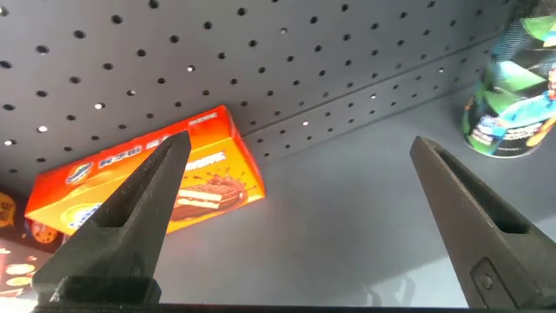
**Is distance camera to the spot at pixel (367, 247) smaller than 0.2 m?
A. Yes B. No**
B

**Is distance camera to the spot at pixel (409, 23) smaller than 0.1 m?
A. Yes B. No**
B

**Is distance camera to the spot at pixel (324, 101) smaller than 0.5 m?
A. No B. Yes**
B

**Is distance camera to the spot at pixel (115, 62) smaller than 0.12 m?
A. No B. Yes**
A

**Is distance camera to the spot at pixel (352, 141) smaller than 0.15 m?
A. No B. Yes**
A

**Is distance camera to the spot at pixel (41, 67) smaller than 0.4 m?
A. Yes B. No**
A

